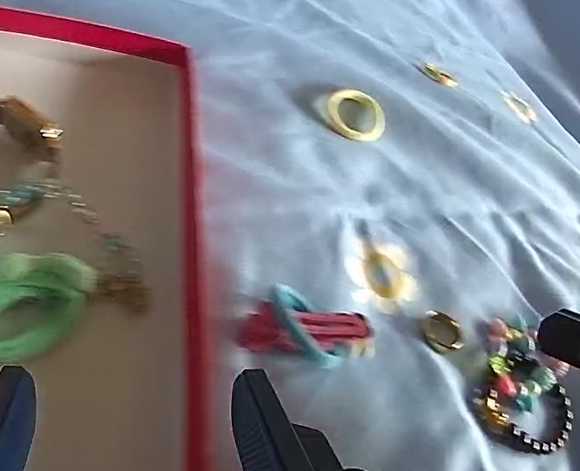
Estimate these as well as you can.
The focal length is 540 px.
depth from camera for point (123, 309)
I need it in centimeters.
I'd say 20.0 cm.
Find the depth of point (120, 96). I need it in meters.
About 0.274 m.
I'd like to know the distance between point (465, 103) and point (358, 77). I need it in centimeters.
roughly 11.7 cm
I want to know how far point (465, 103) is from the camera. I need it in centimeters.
It's 42.1 cm away.
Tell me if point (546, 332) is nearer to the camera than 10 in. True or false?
True.
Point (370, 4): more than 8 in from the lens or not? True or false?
True.
